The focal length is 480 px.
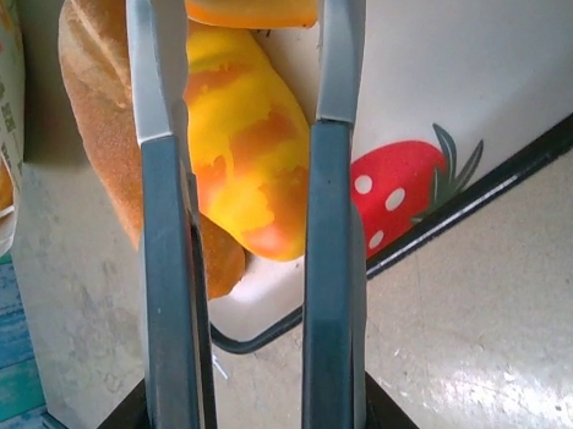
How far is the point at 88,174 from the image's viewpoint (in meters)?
0.391

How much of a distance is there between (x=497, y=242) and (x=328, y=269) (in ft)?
0.308

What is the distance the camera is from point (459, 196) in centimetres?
15.4

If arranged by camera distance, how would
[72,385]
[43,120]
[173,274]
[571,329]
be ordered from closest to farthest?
[173,274] → [571,329] → [43,120] → [72,385]

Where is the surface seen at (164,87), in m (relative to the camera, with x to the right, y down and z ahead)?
(-0.022, -0.022, 0.084)

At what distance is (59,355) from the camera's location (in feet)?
1.895

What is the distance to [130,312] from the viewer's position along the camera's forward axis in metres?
0.375

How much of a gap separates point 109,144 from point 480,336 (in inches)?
6.78

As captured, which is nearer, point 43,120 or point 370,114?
point 370,114

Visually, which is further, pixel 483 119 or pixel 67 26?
pixel 67 26

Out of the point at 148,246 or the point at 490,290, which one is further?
the point at 490,290

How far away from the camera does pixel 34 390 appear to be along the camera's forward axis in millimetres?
742

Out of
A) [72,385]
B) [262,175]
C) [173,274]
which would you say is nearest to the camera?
[173,274]

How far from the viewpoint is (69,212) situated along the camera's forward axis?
1.467 feet

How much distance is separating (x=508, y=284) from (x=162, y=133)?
0.116 meters

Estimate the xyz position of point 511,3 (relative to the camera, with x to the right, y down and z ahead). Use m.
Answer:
(0.060, -0.056, 0.134)

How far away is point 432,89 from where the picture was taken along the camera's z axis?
154 mm

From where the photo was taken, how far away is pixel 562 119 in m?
0.129

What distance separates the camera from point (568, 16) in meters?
0.124

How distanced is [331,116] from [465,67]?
8.3 centimetres

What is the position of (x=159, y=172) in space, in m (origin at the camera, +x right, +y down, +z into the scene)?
(-0.021, -0.007, 0.079)

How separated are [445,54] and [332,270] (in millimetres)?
102
